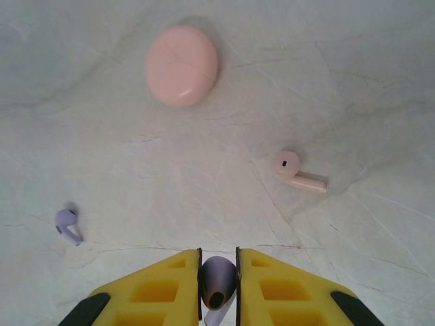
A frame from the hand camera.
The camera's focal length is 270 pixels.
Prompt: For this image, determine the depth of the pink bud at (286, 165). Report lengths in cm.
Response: about 15 cm

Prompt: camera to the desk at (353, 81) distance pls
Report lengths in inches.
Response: about 6 in

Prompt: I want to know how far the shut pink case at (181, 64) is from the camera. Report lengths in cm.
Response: about 16 cm

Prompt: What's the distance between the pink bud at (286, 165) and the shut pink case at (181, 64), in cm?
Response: about 9 cm

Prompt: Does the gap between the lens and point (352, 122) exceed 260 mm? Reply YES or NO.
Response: NO

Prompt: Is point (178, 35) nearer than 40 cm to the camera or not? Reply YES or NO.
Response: YES

